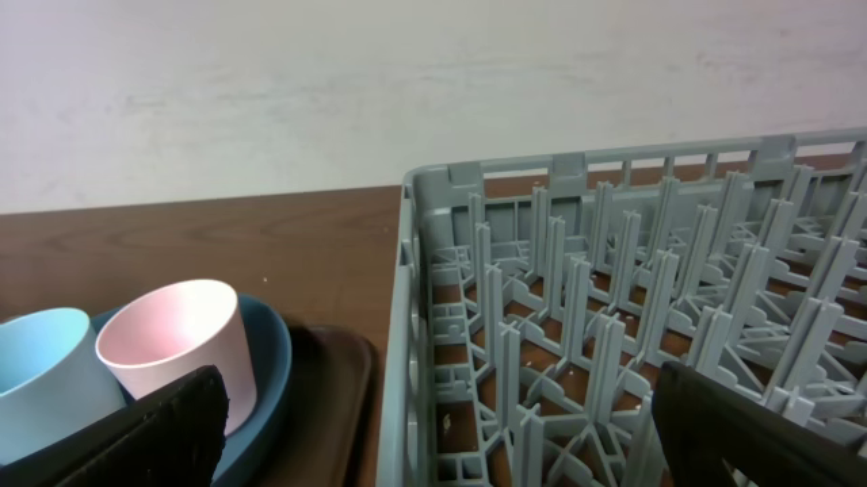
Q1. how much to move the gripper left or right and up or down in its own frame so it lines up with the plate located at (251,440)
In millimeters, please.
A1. 94 millimeters left; 120 millimeters down.

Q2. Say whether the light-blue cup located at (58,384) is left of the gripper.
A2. Yes.

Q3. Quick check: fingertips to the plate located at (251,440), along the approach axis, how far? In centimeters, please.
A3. 9.3 centimeters.

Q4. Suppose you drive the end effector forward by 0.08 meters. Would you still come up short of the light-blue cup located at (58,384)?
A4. Yes.

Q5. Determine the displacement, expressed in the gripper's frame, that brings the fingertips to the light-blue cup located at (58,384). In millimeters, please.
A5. 196 millimeters left; 93 millimeters down; 104 millimeters forward.

